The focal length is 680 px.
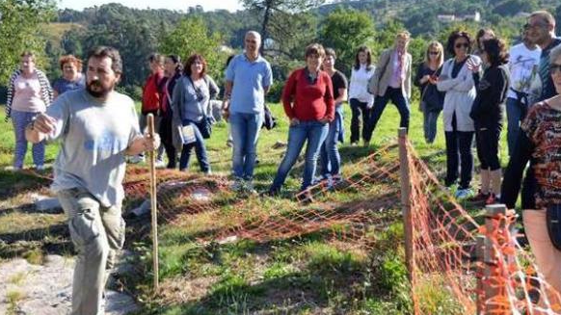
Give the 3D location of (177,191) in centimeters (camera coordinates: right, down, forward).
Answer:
(-120, 39, 796)

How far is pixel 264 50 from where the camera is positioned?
6889 centimetres

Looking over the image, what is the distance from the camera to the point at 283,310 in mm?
4720

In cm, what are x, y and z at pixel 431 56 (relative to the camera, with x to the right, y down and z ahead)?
(213, -143, 952)

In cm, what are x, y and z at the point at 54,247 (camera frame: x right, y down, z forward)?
(-222, 88, 674)

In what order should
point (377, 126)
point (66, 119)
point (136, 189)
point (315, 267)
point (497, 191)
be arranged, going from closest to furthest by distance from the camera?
point (66, 119) < point (315, 267) < point (497, 191) < point (136, 189) < point (377, 126)

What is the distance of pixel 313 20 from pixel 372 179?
64735 millimetres

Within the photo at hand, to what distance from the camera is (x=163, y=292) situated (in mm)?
5203

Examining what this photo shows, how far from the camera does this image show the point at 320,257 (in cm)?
541

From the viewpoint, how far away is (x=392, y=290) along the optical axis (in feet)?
15.8

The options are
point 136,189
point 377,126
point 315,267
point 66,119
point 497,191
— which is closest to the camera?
point 66,119

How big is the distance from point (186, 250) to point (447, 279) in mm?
2334

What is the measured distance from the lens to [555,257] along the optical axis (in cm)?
334

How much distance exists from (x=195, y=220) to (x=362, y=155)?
391cm

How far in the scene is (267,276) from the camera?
17.3ft

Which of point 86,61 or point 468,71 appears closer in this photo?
point 86,61

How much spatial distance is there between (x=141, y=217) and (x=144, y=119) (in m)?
3.45

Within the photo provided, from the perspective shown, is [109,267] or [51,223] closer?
[109,267]

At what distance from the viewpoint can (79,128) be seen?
4.19 metres

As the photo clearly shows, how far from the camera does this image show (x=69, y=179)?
13.8ft

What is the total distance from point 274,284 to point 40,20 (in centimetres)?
3306

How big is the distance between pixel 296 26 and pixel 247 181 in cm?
6241
